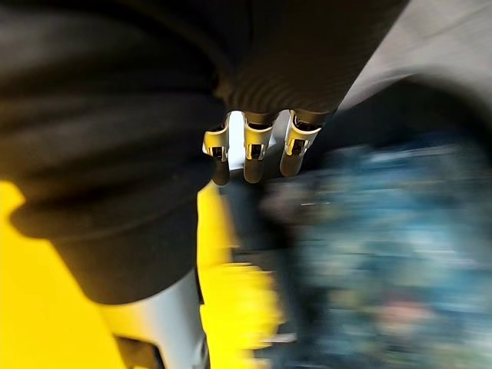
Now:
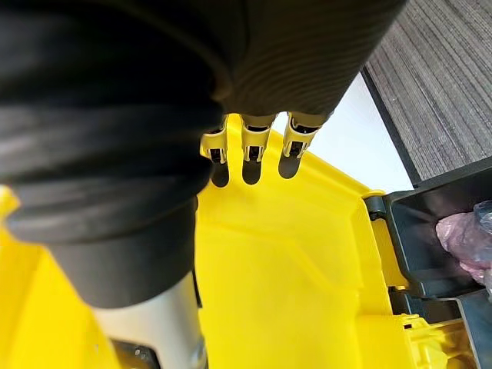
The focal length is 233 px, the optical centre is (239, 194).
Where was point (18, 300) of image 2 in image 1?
out of view
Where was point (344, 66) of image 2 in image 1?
on the gripper
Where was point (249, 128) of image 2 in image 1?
on the gripper
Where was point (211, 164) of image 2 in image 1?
on the gripper
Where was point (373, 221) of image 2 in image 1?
hidden
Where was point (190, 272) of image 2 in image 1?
on the gripper
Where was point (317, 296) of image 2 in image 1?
hidden
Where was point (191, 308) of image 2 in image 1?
on the gripper
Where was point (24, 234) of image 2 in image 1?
on the gripper
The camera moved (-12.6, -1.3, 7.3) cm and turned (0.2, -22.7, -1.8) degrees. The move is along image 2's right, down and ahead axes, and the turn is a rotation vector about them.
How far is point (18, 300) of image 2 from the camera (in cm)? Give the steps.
Match in image 1: out of view, so can't triangulate
Estimated depth ~ 12.7 cm
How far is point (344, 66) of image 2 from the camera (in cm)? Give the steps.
Match in image 1: it moves with the camera, so can't triangulate
Estimated depth ~ 6.4 cm
